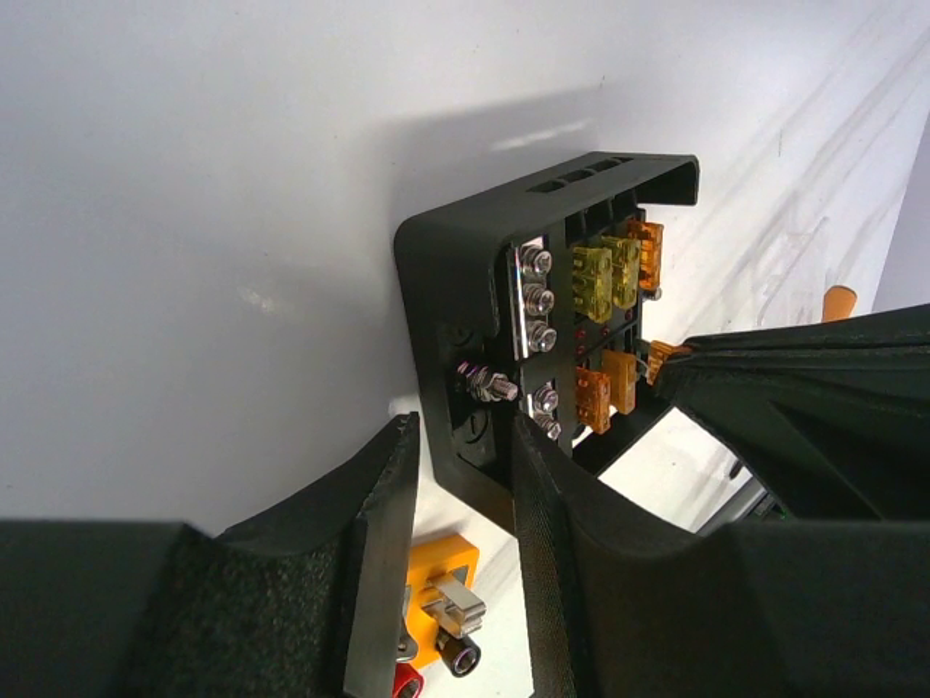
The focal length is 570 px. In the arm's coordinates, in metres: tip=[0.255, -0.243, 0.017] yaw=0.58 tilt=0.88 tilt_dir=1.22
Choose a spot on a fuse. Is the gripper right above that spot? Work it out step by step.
Fuse: pixel (592, 386)
Spot straight below the gripper: (442, 419)
Gap right in the image ≈ 0.038 m
Gap up in the image ≈ 0.004 m
Image right, in the arm's axes = (cos(yaw), sin(yaw)) = (cos(0.58), sin(0.58)) = (0.836, 0.548)
Image up, in the arm's axes = (-sin(yaw), cos(yaw)) = (-0.548, 0.836)
Move = gap right × image right + gap up × image up = 0.038 × (0.836, 0.548) + 0.004 × (-0.548, 0.836) = (0.030, 0.024) m
Goal = tip + move = (0.255, -0.243) + (0.030, 0.024) = (0.285, -0.219) m
Distance to move = √(0.030² + 0.024²) = 0.038 m
Lined up (within 0.02 m)? 0.038 ≥ 0.02, so no
